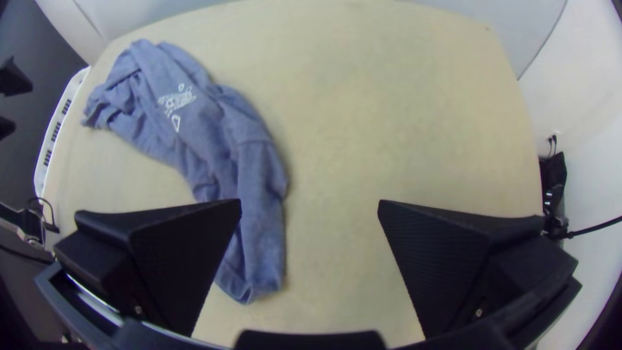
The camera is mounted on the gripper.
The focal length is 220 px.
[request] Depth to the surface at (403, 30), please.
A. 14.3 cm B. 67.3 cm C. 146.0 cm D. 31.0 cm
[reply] D
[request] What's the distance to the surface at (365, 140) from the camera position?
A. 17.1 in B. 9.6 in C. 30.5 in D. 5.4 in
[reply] B
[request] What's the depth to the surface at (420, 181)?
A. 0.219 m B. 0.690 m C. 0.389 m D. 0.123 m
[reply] A
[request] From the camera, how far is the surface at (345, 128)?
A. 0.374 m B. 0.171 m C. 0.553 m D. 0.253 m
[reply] D
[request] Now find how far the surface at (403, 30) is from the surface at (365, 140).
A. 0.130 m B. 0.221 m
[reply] B
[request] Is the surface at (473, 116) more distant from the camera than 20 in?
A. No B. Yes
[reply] A
